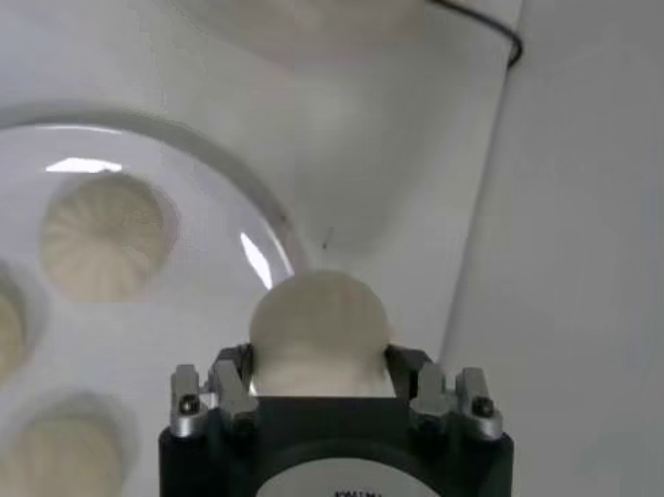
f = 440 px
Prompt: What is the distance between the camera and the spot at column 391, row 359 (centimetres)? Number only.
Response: 22.9

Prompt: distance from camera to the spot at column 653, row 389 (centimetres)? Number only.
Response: 28.9

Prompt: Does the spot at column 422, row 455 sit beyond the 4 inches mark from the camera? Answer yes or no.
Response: yes

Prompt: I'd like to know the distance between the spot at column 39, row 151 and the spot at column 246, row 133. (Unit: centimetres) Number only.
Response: 16.0

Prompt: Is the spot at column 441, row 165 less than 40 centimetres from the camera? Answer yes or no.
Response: no

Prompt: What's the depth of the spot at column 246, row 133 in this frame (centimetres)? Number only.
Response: 38.0

